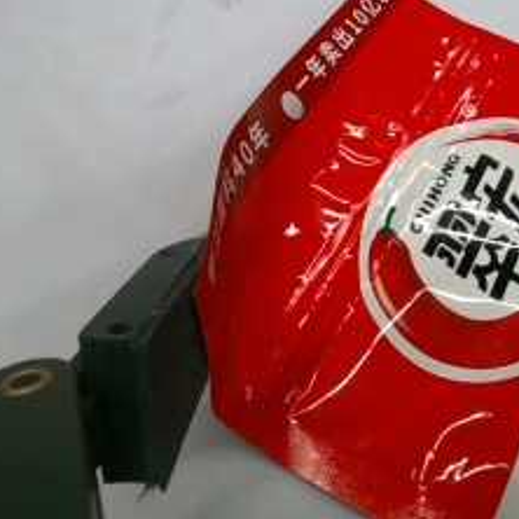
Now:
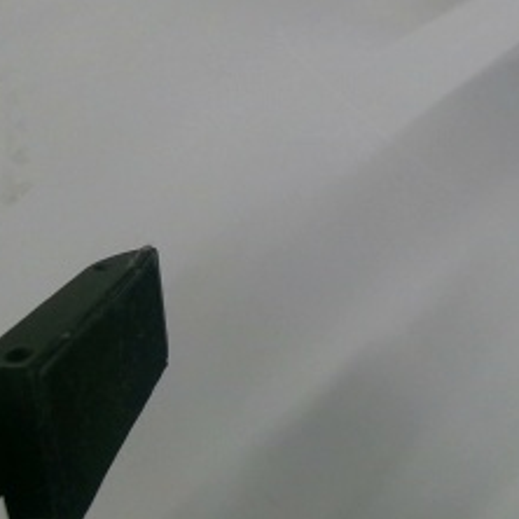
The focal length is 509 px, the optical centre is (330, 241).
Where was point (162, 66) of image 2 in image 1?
out of view
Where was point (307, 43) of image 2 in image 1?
out of view
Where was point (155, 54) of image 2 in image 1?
out of view
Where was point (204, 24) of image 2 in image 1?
out of view
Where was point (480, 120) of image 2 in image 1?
out of view
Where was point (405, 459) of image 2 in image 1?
out of view
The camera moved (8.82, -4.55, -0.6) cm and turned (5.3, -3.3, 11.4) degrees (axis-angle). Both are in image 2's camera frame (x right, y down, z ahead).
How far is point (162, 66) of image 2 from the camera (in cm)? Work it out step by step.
Same point in image 1: out of view, so can't triangulate
Depth: about 24.9 cm
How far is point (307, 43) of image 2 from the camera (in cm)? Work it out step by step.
Same point in image 1: out of view, so can't triangulate
Depth: about 24.7 cm
